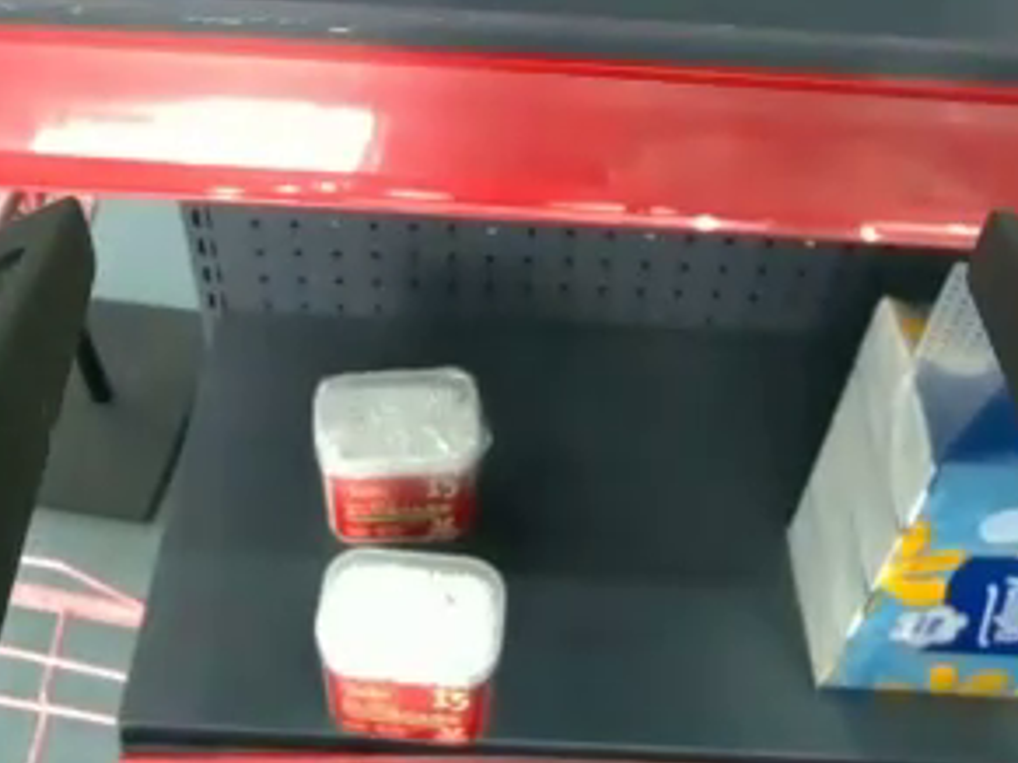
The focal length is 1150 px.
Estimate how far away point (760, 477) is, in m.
0.681
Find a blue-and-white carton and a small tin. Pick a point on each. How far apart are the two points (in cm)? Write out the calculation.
Blue-and-white carton: pixel (963, 523), depth ≈ 48.0 cm
Small tin: pixel (397, 460), depth ≈ 60.2 cm
Gap across the image ≈ 24.4 cm
Depth gap = 60.2 − 48.0 = 12.2 cm
Distance = √(gap across the image² + depth gap²) = √(24.4² + 12.2²) = 27.3 cm
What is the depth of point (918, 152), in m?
0.276
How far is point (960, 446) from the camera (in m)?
0.459
